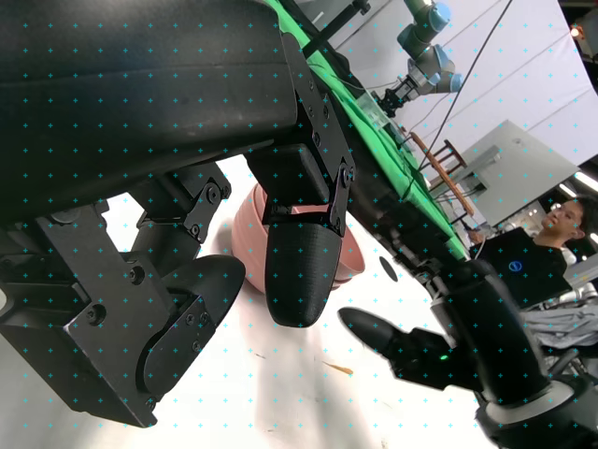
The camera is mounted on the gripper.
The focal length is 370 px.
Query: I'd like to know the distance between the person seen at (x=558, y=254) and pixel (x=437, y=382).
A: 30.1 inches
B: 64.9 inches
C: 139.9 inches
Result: B
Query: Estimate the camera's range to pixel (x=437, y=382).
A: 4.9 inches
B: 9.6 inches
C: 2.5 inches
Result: B
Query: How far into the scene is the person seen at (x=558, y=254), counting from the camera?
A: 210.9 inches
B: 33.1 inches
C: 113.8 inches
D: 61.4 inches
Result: D
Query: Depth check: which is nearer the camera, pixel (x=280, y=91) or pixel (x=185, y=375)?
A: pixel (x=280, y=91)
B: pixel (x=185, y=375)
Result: A
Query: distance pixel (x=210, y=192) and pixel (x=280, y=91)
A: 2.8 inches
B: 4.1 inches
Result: A
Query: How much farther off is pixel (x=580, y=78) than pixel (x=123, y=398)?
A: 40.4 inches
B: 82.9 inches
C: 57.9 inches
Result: B
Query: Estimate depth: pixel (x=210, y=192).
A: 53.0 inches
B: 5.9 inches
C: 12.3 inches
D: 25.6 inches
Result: B
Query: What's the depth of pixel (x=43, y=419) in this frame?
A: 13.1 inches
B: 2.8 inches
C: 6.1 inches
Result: C
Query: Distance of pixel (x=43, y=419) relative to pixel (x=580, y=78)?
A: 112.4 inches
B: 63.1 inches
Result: A
